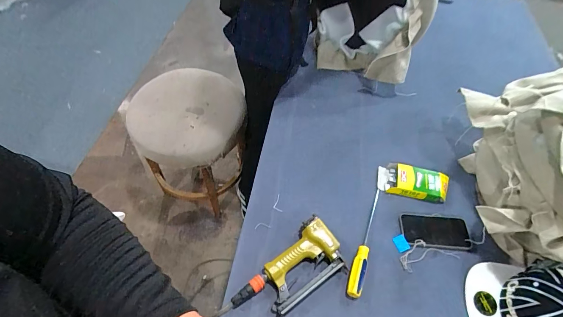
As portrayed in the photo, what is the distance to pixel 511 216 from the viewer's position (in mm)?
648

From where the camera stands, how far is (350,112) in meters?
0.964

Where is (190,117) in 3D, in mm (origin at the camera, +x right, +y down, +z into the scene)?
(-354, -159, 1209)

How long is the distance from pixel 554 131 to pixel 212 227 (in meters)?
1.393

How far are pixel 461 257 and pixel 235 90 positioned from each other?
38.09 inches

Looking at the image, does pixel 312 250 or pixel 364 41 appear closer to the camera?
pixel 312 250

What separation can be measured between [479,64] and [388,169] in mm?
599

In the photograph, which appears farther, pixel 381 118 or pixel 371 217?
pixel 381 118

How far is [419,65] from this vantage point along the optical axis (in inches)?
43.90

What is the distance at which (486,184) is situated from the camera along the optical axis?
0.788 m

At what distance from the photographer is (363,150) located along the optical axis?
90.6 cm

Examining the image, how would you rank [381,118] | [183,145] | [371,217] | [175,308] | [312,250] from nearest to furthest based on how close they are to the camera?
1. [175,308]
2. [312,250]
3. [371,217]
4. [381,118]
5. [183,145]

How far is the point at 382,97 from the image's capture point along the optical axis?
1002 millimetres

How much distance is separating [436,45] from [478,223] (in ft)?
2.110

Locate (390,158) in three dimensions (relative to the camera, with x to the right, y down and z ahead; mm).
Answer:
(321, 1, 917)

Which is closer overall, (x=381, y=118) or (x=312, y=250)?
(x=312, y=250)

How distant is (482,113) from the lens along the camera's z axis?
0.778 meters

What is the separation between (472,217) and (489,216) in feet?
0.360

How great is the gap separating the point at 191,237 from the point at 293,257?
1.010m

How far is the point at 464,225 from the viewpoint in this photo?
769 millimetres

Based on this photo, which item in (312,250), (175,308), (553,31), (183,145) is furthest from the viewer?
(553,31)

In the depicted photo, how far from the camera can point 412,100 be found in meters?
0.998

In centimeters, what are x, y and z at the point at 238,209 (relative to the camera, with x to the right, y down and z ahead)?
(-22.3, 26.2, 160.7)
